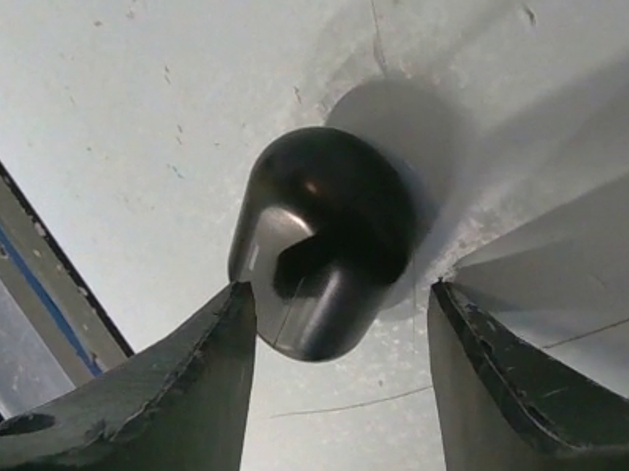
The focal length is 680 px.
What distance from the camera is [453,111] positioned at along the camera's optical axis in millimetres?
123

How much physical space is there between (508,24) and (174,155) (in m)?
0.124

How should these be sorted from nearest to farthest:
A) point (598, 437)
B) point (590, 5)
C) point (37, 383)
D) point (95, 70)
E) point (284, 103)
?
point (598, 437)
point (590, 5)
point (284, 103)
point (95, 70)
point (37, 383)

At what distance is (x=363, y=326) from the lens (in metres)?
0.153

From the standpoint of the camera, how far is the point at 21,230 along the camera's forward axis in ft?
1.170

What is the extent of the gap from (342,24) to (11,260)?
31.3 cm

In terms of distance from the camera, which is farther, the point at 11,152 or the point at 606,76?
the point at 11,152

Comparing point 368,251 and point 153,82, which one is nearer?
point 368,251

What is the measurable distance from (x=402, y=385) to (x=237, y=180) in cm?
7.1

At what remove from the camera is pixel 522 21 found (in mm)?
104

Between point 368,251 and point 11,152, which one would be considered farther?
point 11,152

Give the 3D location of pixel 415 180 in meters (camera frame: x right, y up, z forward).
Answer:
(0.021, 0.011, 0.138)

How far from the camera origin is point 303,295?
0.145 meters

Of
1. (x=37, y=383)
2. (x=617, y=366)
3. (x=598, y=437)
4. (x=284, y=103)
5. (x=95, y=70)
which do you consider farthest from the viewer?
(x=37, y=383)

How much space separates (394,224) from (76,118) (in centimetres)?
15.0

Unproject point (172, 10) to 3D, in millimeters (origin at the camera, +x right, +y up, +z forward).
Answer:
(-35, 56, 169)

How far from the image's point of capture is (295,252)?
14.1cm

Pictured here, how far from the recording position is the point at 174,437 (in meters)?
0.079

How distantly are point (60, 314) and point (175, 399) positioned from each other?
0.325 m

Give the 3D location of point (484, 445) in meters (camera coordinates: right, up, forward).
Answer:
(0.023, -0.028, 0.092)

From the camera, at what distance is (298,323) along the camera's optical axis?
150 millimetres

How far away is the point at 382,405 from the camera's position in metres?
0.192
